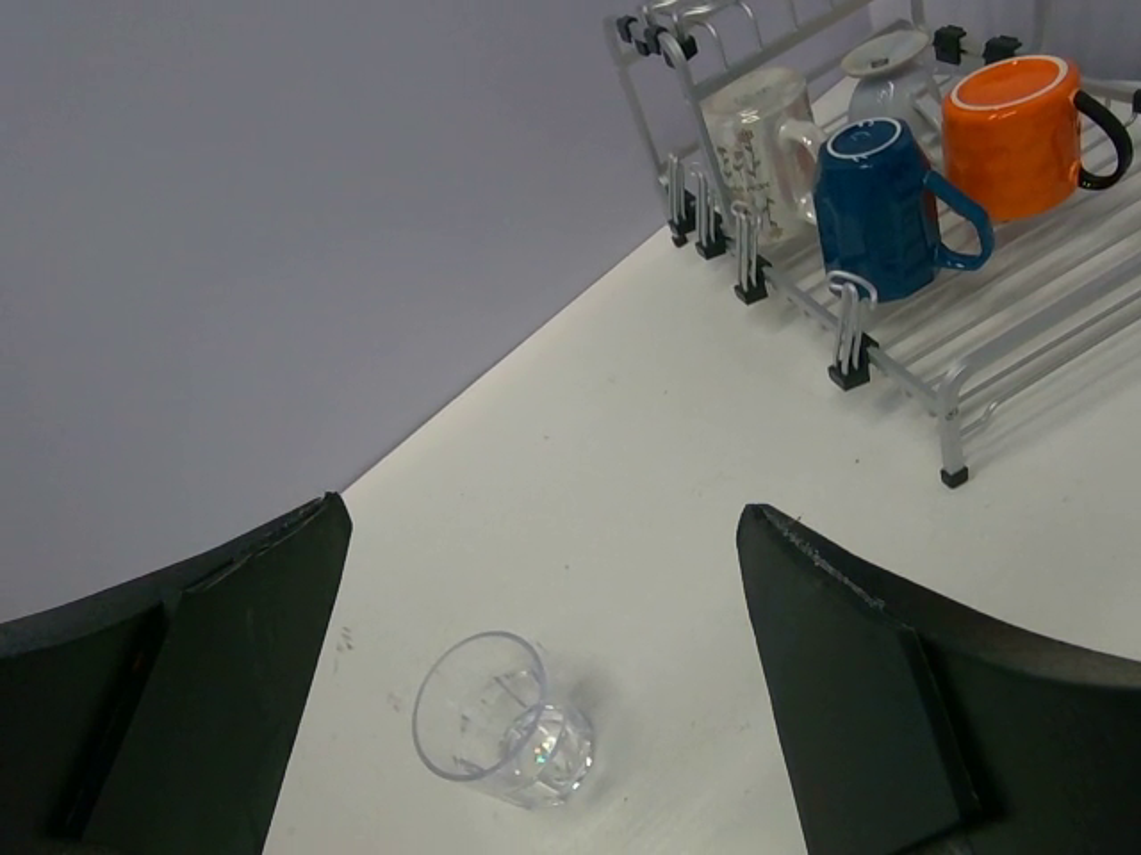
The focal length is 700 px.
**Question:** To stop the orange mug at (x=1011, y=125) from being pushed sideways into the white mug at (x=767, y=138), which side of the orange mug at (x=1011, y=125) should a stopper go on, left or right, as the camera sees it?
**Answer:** Left

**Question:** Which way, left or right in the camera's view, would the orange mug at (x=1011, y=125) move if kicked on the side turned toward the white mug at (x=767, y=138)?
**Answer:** Right

